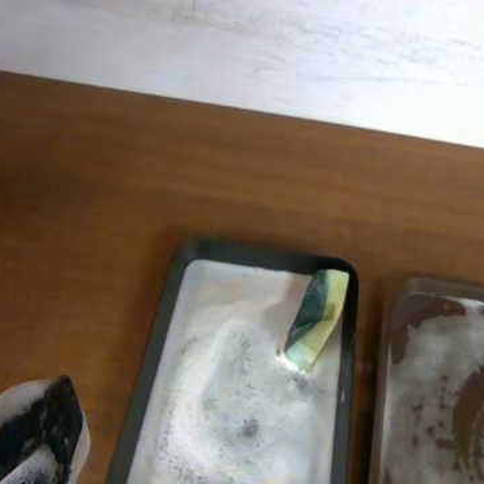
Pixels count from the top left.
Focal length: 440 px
The left/right displacement of the soapy green sponge at x=320, y=308 relative to the tool tip is 2.2 cm to the right.
Moving straight along its axis, the tool tip reaches the level of the narrow tray at x=217, y=250 after 34.1 cm.
The off-center distance of the narrow tray at x=217, y=250 from the gripper centerline is 8.5 cm to the left.
The approach depth from the fingertips to the soapy green sponge at x=320, y=308 is about 27.1 cm.
